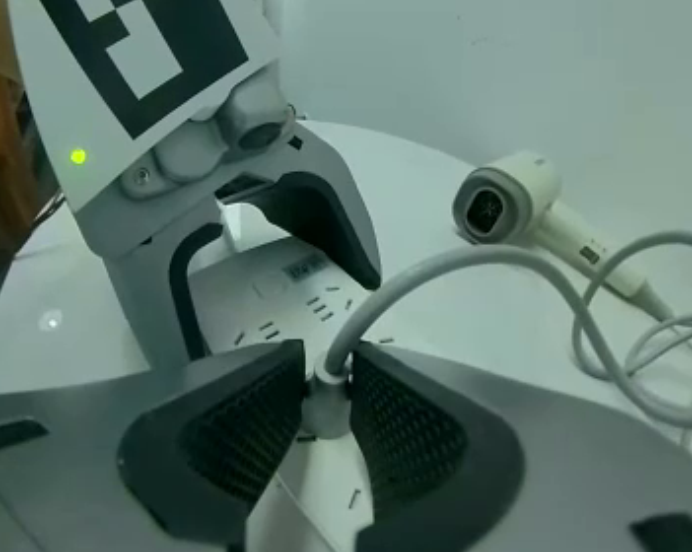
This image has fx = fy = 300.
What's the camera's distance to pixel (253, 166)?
12.8 centimetres.

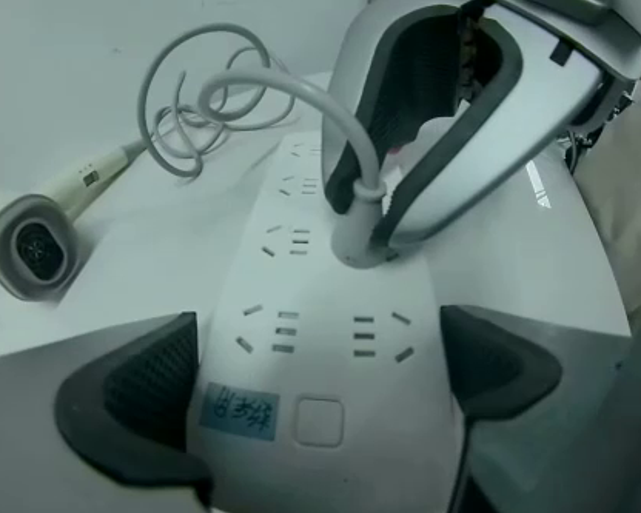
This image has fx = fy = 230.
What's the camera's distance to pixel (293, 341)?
8.1 centimetres.

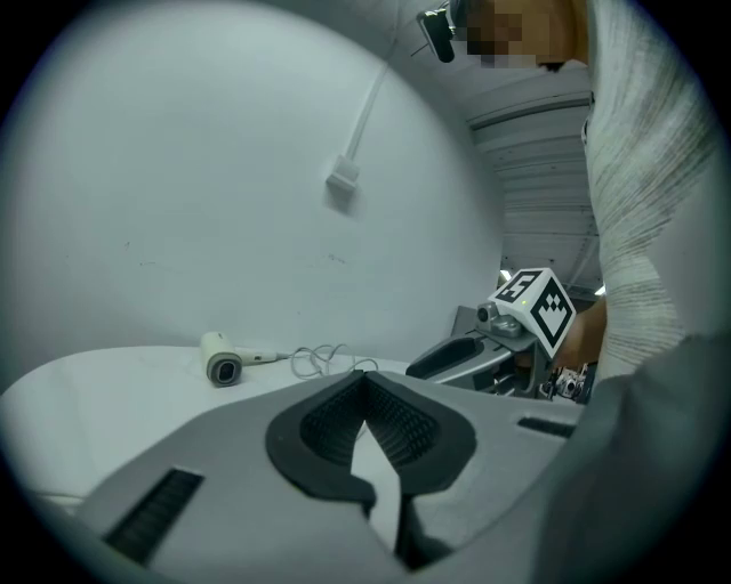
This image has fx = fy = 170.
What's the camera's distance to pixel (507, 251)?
325.2 centimetres.

